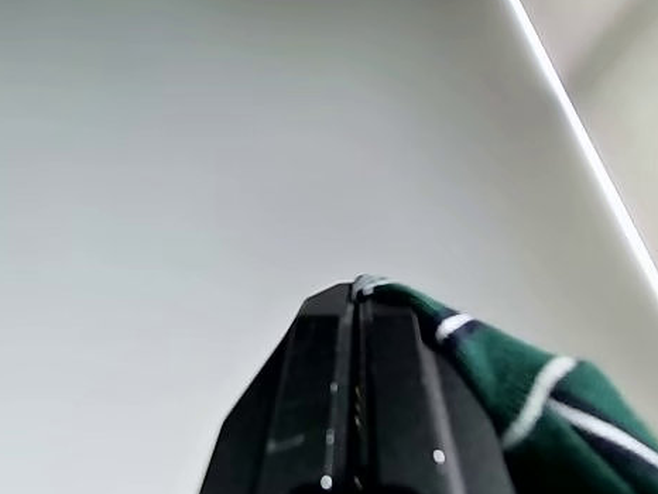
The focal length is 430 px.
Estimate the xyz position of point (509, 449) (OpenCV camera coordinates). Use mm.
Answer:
(26, 30, 62)

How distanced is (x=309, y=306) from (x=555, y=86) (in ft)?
3.82

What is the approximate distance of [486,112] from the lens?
910 mm

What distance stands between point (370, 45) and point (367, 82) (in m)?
0.09

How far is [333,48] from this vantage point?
855mm

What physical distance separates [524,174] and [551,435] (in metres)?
0.93

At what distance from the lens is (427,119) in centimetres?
85.5

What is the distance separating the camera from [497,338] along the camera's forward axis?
7.1 cm

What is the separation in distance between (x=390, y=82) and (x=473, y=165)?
0.24m

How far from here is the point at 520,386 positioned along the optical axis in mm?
65

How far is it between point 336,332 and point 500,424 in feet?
0.09

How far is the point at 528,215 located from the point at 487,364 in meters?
0.87

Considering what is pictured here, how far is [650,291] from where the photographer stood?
890mm

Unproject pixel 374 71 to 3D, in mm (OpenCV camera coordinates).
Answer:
(94, -357, 860)

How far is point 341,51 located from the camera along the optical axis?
2.809ft

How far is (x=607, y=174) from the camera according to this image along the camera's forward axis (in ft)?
3.26

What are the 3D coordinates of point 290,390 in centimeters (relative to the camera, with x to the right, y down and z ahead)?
(-0.6, 2.1, 6.3)

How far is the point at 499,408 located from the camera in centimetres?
6.3
